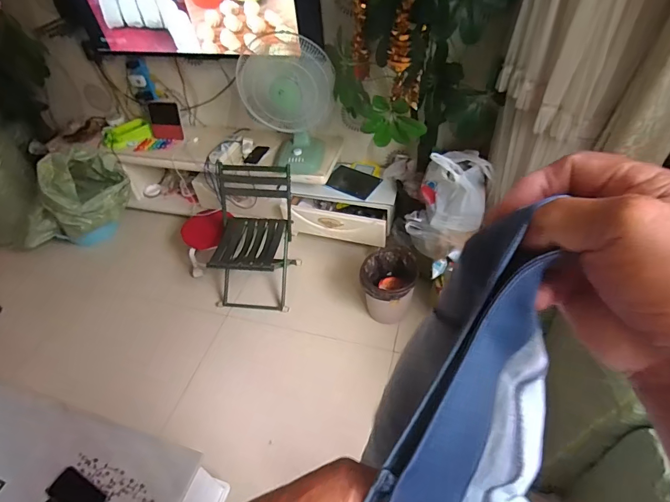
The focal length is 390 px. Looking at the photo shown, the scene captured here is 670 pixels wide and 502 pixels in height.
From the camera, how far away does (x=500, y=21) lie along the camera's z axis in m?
1.31

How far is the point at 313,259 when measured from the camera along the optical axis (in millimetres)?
2090

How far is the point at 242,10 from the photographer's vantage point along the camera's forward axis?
1.71 meters

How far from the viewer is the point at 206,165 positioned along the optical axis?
207.7 centimetres

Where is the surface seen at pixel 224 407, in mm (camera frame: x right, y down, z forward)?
(-457, 649, 1620)

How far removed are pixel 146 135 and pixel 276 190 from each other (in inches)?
34.25

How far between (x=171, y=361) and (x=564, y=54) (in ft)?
6.20

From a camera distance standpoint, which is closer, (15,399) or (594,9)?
(594,9)

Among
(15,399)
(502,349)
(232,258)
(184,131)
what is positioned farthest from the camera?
(184,131)

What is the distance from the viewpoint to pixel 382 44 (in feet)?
4.62

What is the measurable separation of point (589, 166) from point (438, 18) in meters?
1.32

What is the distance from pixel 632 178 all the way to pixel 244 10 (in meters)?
1.89

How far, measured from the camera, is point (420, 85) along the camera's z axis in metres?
1.48

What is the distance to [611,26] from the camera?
1045mm

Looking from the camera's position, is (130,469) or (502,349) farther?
(130,469)

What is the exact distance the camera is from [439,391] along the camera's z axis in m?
0.22

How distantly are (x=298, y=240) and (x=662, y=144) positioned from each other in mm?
1540

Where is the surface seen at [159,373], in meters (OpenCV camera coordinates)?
(-0.787, 0.547, 1.754)

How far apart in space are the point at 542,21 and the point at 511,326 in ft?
4.35

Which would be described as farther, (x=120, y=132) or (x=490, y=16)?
(x=120, y=132)

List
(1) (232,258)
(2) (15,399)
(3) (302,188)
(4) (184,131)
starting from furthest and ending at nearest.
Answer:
(4) (184,131), (3) (302,188), (1) (232,258), (2) (15,399)

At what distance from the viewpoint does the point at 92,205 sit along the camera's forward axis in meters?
2.00

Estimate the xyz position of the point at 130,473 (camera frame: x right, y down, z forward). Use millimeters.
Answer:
(-560, 607, 1069)
